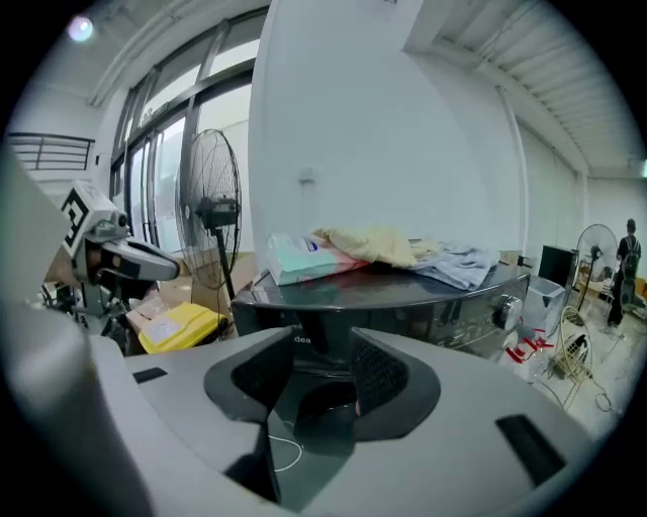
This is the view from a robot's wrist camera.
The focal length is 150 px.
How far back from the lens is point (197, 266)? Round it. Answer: 36 inches
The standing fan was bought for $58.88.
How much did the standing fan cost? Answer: It cost $58.88.
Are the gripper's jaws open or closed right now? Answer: They are open.
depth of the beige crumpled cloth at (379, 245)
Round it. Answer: 11 inches
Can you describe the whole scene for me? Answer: A wide-angle camera looks past a gripper's dark jaws at a glossy black surface holding a plastic packet and some cloths. Around it is a bright, white-walled room with tall windows, standing fans, a yellow case and part of another device with a black-and-white marker. A person in dark clothes stands in the background on the right.
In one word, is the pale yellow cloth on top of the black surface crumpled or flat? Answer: Crumpled
